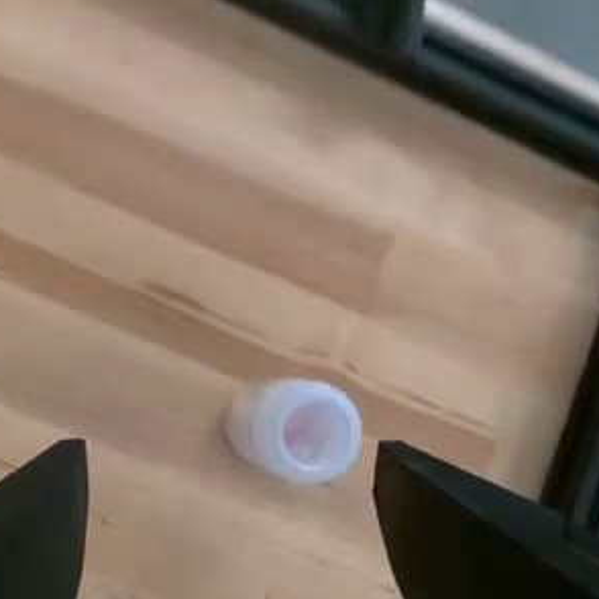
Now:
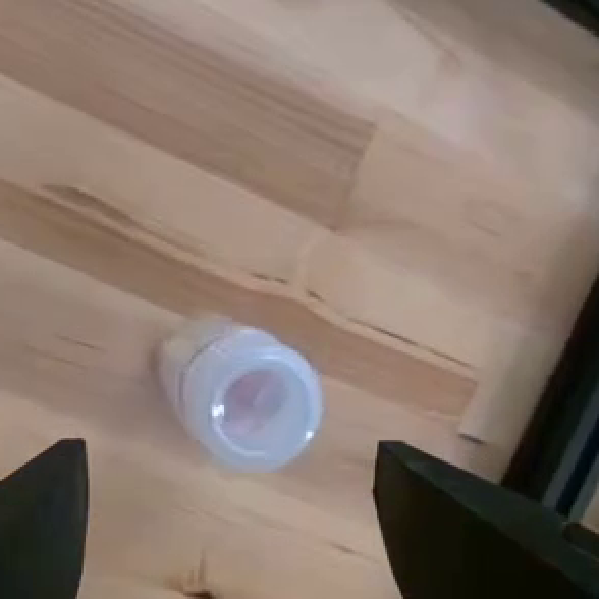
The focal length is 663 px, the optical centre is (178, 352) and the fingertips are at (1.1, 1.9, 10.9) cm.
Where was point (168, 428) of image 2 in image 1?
[236, 477]
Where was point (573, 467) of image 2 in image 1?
[589, 513]
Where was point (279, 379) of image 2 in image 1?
[328, 412]
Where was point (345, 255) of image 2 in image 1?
[374, 335]
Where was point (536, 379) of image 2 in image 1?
[547, 439]
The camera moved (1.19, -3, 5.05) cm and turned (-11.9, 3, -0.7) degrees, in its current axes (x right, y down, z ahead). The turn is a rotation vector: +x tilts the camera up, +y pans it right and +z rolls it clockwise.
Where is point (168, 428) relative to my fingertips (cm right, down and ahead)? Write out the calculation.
Same point in image 1: (236, 477)
Lens distortion: small
Without the rotation = (236, 477) rotated by (11.9, -3, 0.7) degrees = (200, 338)
Shift in y = 338 - 428 = -90 px
Pixels from centre = 338 - 352 = -14 px
Depth = (focal length * move down - pixels from centre * move ahead) / shift = (663 * (-3) - (-14) * 5.05) / (-90) = (-1989 - (-70.7)) / (-90) = -1918.3 / (-90) = 21.3 cm
Right of the camera = (x - centre x) * depth / focal length = (168 - 178) * 21.3 / 663 = -0.3 cm
Down from the camera = (y - centre y) * depth / focal length = (428 - 352) * 21.3 / 663 = 2.4 cm
From the fingertips = (right, down, depth) - fingertips = (-0.3, 2.4, 21.3) - (1.1, 1.9, 10.9) = (-1.4, 0.5, 10.4) cm
Between the fingers? no
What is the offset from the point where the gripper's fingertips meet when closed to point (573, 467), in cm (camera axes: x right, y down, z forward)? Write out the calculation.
Same point in image 1: (589, 513)
Lens distortion: small
Without the rotation = (589, 513) rotated by (11.9, -3, 0.7) degrees = (531, 374)
Shift in y = 374 - 467 = -93 px
Pixels from centre = 374 - 352 = 22 px
Depth = (focal length * move down - pixels from centre * move ahead) / shift = (663 * (-3) - 22 * 5.05) / (-93) = (-1989 - 111.1) / (-93) = -2100.1 / (-93) = 22.6 cm
Right of the camera ≈ 13.6 cm
Down from the camera ≈ 4.0 cm
From the fingertips = (right, down, depth) - fingertips = (13.6, 4.0, 22.6) - (1.1, 1.9, 10.9) = (12.5, 2.1, 11.7) cm
Between the fingers? no
